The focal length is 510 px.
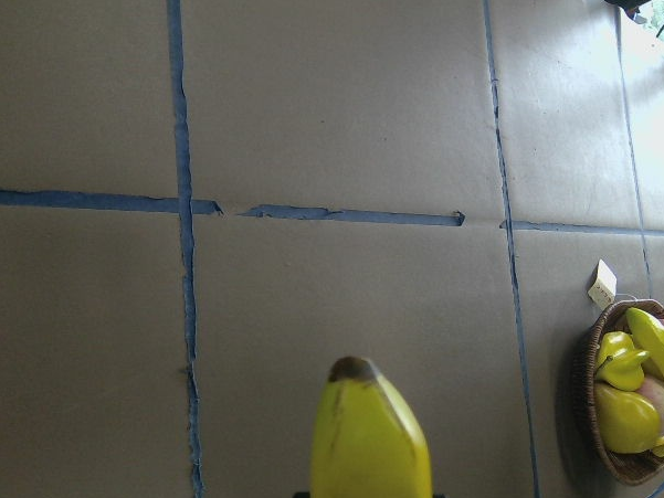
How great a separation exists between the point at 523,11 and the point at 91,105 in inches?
23.15

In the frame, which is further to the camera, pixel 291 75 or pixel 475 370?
pixel 475 370

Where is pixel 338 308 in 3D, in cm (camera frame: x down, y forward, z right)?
(4.9, 42.4, 0.5)

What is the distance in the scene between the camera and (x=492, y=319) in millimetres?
556

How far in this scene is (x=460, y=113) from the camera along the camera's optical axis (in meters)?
0.565

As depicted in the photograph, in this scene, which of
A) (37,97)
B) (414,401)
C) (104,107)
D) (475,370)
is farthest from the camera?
(475,370)

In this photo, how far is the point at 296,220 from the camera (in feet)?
1.341

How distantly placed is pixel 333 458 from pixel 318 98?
357 mm

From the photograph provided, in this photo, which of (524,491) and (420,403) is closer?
(420,403)

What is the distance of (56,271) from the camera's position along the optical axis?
0.976 feet

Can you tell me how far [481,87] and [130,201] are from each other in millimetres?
434

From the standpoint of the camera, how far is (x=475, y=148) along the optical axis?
0.575 m

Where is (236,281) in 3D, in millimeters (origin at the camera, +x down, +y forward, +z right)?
(23, 369, -68)

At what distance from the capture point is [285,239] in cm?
40.0

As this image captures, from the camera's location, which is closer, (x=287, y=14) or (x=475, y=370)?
(x=287, y=14)

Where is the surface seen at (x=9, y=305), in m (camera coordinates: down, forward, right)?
(0.031, 0.281, -0.176)

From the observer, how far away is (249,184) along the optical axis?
38.6 centimetres

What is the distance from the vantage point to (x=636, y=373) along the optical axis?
608 millimetres

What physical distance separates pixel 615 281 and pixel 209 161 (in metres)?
0.640

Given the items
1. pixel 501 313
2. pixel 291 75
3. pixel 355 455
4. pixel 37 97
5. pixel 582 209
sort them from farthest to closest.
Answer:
pixel 582 209 → pixel 501 313 → pixel 291 75 → pixel 37 97 → pixel 355 455

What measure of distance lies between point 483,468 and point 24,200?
0.467 metres

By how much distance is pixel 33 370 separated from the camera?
0.932 feet

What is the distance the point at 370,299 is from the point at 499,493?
0.862 ft
